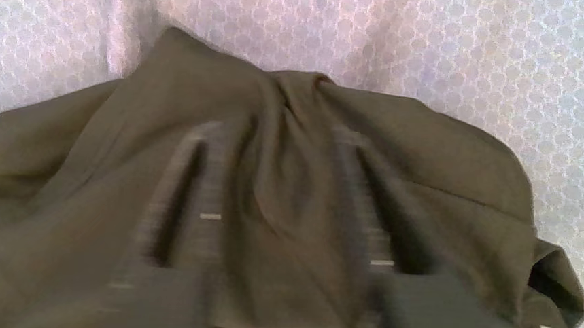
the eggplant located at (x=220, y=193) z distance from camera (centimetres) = No eggplant in view.
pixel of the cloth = (x=72, y=178)
